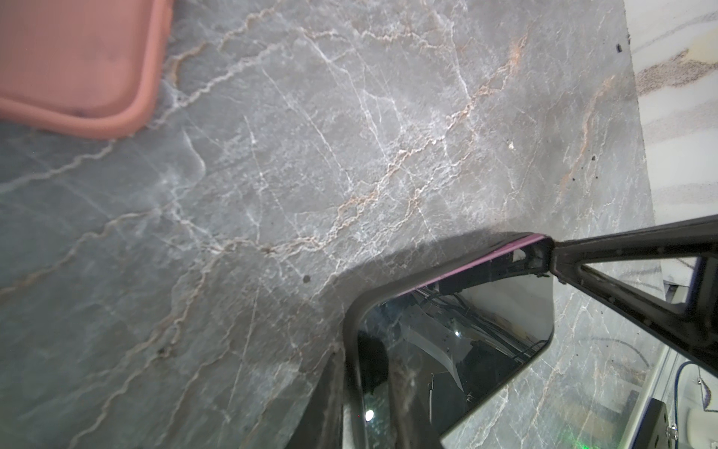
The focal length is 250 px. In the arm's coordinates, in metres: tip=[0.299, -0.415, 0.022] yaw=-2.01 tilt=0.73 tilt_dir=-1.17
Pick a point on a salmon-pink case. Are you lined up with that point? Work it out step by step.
Salmon-pink case: pixel (80, 50)
Going straight down, the gripper lands at: (358, 360)
Offset right in the picture ≈ -0.080 m
Offset up in the picture ≈ 0.091 m
Picture right, in the arm's axes = (cos(yaw), sin(yaw)) = (cos(-2.01), sin(-2.01)) = (-0.425, -0.905)
Picture up, in the arm's axes = (-sin(yaw), cos(yaw)) = (0.905, -0.425)
Move = offset right × picture right + offset up × picture up = -0.080 × (-0.425, -0.905) + 0.091 × (0.905, -0.425) = (0.116, 0.034) m
Goal = tip + move = (0.299, -0.415) + (0.116, 0.034) = (0.415, -0.381) m
Distance to move = √(0.116² + 0.034²) = 0.121 m
Lined up (within 0.02 m)? 0.121 ≥ 0.02, so no
